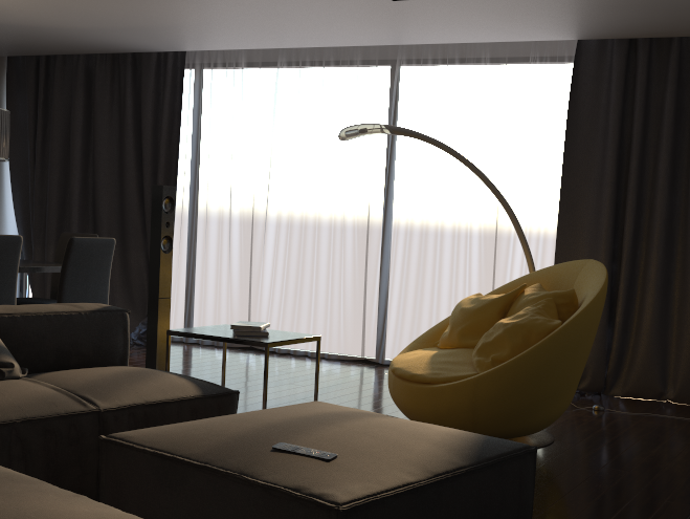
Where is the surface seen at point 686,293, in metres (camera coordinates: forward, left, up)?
(6.20, -2.35, -0.23)

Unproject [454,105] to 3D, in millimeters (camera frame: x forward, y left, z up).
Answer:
(7274, -872, 1215)

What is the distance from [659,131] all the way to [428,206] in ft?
6.24

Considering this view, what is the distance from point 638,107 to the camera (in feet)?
20.6

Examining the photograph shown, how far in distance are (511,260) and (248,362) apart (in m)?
2.24

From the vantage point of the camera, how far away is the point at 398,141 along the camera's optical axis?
24.5 ft

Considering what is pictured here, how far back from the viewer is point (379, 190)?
24.8 feet

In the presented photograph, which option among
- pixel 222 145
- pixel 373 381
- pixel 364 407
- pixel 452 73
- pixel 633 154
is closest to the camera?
pixel 364 407

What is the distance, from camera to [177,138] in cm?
826

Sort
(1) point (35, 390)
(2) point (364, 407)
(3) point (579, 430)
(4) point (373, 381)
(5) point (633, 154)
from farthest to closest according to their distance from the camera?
(4) point (373, 381), (5) point (633, 154), (2) point (364, 407), (3) point (579, 430), (1) point (35, 390)

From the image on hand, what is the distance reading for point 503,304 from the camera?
5.15 meters

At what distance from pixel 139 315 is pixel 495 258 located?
333 cm

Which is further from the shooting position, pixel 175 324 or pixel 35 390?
pixel 175 324

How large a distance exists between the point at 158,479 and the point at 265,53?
572cm

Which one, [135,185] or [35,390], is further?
[135,185]

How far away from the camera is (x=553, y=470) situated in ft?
14.2

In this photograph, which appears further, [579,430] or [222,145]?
[222,145]

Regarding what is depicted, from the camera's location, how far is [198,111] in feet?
27.3

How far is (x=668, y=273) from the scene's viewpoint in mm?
6301

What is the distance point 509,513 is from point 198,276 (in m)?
5.70

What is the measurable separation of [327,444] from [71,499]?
2.70ft

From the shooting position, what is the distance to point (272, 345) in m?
4.25

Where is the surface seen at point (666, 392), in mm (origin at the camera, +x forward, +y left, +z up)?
(6364, -2276, -941)
